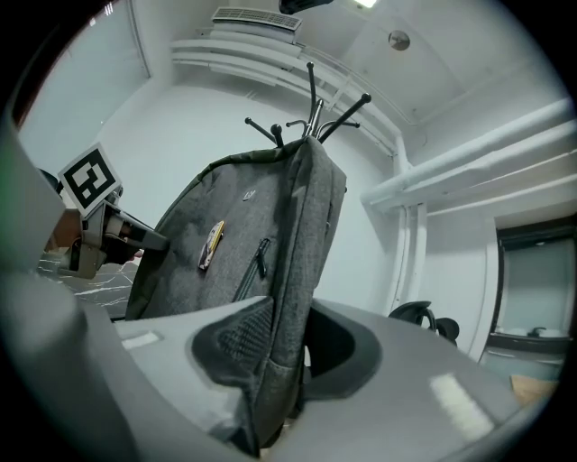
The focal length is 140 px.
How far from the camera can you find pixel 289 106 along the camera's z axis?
1257 millimetres

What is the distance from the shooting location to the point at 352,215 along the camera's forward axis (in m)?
1.320

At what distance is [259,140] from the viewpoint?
3.592 ft

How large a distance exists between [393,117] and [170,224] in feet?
7.318

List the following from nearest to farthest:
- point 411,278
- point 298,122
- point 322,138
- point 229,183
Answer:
1. point 229,183
2. point 322,138
3. point 298,122
4. point 411,278

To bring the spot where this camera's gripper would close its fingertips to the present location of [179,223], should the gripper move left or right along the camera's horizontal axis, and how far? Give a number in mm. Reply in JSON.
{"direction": "left", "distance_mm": 175}

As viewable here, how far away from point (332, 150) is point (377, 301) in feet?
5.904

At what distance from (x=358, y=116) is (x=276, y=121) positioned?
87.5 cm

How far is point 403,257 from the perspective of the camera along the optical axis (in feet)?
3.321

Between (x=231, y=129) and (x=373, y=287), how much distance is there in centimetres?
216.1

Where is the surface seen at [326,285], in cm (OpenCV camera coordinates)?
(33.2, 50.5, 112.1)

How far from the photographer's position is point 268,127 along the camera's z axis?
3.745 ft

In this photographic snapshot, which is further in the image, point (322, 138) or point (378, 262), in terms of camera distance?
point (378, 262)

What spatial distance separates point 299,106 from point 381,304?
256.4 centimetres

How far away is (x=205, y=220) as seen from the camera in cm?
19.1

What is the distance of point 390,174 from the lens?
1.513m

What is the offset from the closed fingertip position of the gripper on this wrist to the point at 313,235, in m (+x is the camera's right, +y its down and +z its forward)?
(0.026, -0.048, 0.000)

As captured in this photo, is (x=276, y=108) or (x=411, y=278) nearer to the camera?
(x=411, y=278)

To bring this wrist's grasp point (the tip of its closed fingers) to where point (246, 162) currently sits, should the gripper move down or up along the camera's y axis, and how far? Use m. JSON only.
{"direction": "up", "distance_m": 0.177}

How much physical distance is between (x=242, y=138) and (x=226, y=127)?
198 millimetres

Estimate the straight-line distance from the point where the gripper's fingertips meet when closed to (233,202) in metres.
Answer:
0.150

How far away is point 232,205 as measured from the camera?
0.195 m

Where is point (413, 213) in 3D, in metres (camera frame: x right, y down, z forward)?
(1.236, -0.147, 1.072)

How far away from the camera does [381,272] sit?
137.9 cm

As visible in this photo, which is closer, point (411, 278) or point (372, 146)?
point (411, 278)

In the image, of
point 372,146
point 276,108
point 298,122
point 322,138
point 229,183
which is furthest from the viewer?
point 372,146

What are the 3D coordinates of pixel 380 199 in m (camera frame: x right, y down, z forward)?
(0.970, -0.299, 1.264)
